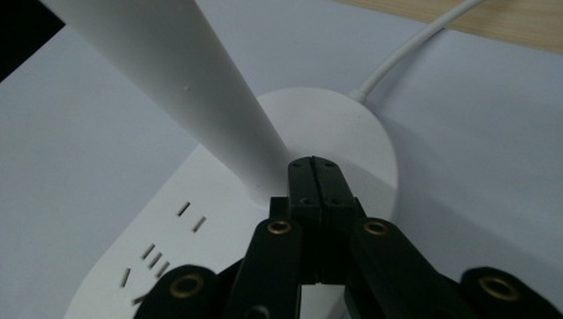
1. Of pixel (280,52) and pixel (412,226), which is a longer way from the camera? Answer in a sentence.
Pixel (280,52), it's more distant.
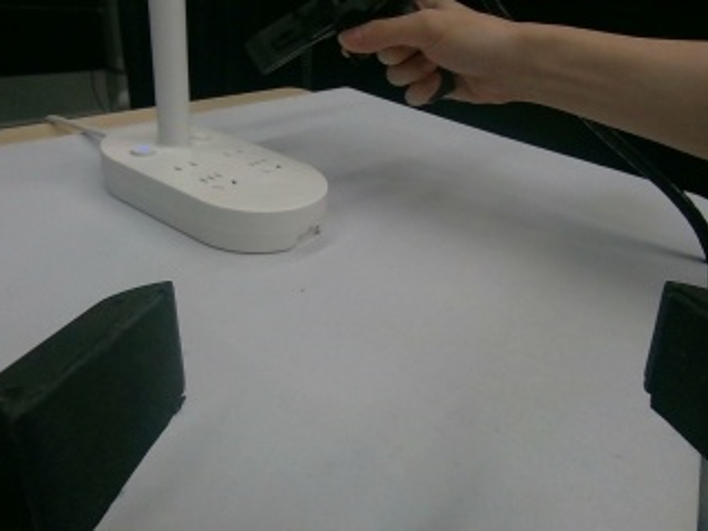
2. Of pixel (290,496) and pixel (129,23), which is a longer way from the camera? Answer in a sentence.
Pixel (129,23), it's more distant.
